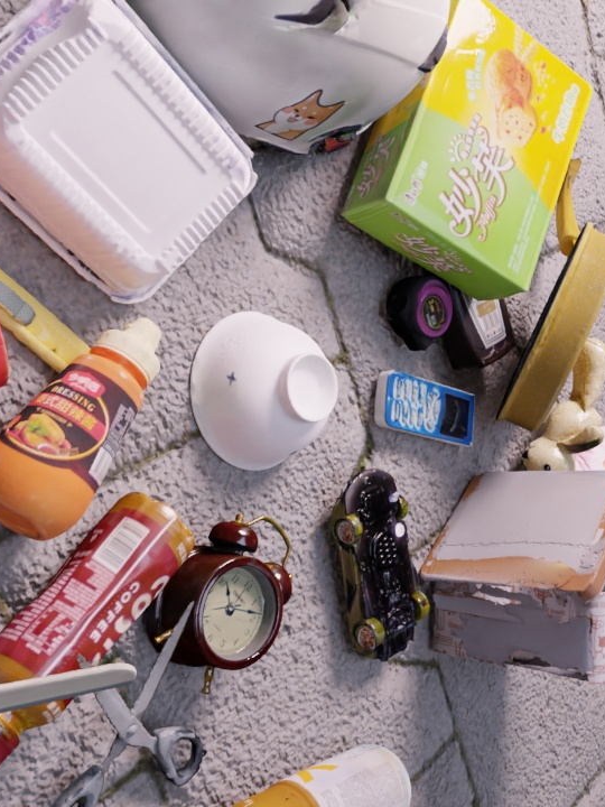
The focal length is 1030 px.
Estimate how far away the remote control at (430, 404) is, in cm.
90.0
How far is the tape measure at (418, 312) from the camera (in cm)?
88.4
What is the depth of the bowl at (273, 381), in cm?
74.4
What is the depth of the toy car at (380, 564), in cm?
82.9
